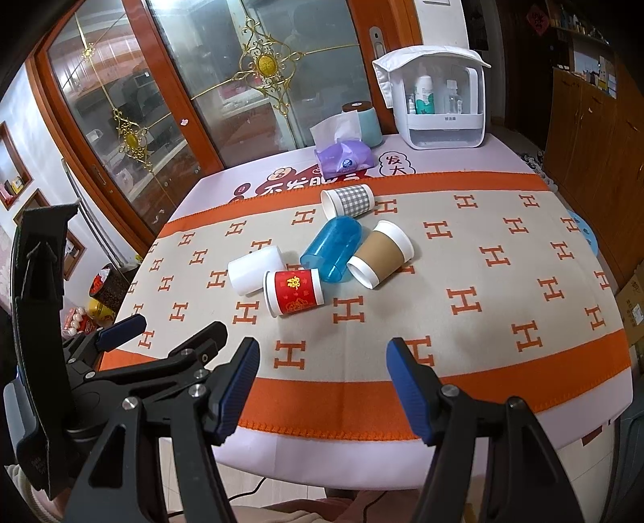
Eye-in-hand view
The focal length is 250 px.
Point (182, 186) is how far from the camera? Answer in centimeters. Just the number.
152
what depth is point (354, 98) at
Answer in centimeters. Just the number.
66
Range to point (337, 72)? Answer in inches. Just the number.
23
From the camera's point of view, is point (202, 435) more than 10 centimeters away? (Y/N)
N
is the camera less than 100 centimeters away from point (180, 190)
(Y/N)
N
